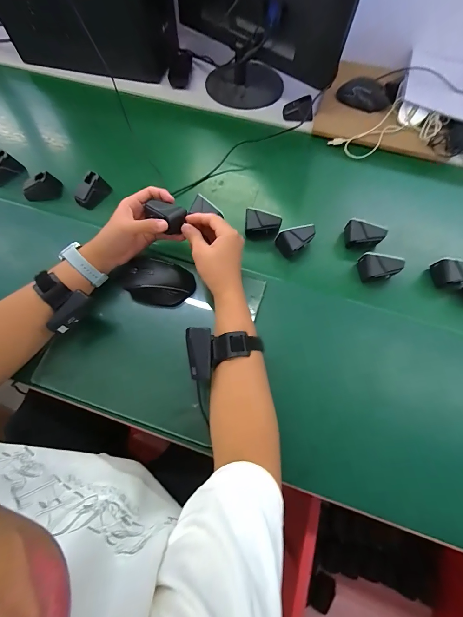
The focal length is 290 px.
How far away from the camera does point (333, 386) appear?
2.100 ft

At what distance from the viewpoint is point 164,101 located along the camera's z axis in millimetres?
744

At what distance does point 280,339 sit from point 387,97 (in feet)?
1.994

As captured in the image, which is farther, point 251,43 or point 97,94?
point 97,94

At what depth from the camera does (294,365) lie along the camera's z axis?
67.8 centimetres

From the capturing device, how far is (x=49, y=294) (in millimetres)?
420

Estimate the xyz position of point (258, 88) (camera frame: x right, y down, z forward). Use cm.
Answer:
(6.4, -52.3, 68.4)

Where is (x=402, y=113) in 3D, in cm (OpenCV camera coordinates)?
(37.7, -43.2, 63.8)

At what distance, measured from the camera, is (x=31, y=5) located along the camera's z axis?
2.117 ft

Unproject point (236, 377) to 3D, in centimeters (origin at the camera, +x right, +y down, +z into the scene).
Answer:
(0.7, 9.2, 38.6)

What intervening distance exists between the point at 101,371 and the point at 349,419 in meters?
0.507

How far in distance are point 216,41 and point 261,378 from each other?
810mm

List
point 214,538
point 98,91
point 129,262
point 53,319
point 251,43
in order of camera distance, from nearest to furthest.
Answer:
point 214,538 < point 53,319 < point 129,262 < point 251,43 < point 98,91

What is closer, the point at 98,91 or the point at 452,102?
the point at 452,102

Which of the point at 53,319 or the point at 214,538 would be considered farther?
the point at 53,319

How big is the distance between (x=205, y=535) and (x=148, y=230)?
376 millimetres

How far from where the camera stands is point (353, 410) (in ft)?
2.008

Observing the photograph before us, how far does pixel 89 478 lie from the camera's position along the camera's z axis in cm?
39.9

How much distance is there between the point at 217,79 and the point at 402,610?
1.338m

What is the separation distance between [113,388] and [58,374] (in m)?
0.090

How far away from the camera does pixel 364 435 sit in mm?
587

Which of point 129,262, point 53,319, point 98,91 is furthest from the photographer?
point 98,91

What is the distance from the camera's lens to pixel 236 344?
0.385 meters
